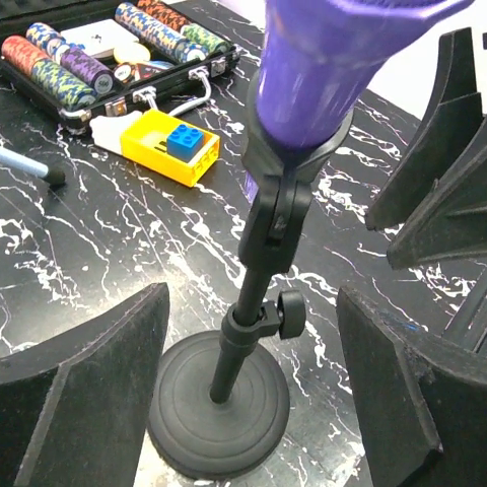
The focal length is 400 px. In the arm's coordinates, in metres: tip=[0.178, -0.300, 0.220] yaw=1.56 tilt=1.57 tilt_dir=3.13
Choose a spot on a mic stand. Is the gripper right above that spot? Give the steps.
Mic stand: pixel (218, 421)
Spot straight below the gripper: (252, 295)
Offset right in the picture ≈ 0.008 m, after correcting for the viewing angle (in raw pixels, the point is left of the landing spot)
Offset up in the picture ≈ 0.013 m, after correcting for the viewing angle (in raw pixels, the point is below the landing spot)
Picture right, in the arm's axes = (cos(yaw), sin(yaw)) = (cos(1.56), sin(1.56)) = (0.011, 1.000)
Picture up, in the arm's axes = (-sin(yaw), cos(yaw)) = (-1.000, 0.011)
Move = offset right · picture right + offset up · picture up = 0.008 · (0.011, 1.000) + 0.013 · (-1.000, 0.011) = (-0.013, 0.008) m
Target = tip + move = (0.178, -0.300) + (-0.013, 0.008) = (0.165, -0.292) m
Distance to move = √((-0.013)² + 0.008²) = 0.015 m
Lined up (within 0.02 m)? 0.015 < 0.02, so yes
